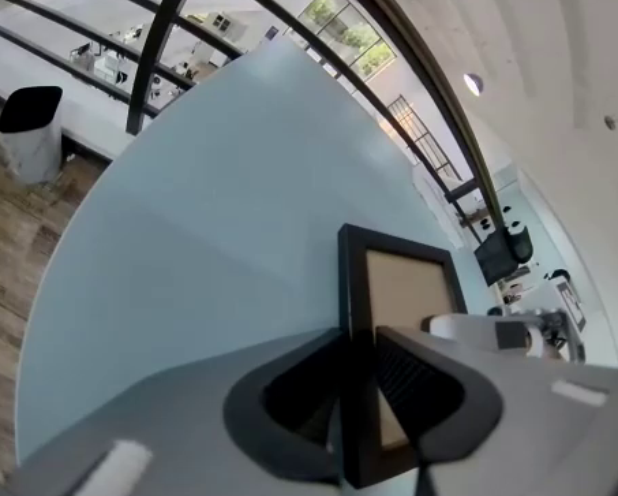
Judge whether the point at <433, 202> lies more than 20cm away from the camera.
Yes
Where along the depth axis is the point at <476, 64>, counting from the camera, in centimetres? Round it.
246cm
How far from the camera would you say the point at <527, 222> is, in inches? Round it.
112in
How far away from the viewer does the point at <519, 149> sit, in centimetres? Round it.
219cm
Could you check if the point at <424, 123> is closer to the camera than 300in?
Yes
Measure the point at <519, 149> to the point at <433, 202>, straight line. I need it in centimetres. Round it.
410cm
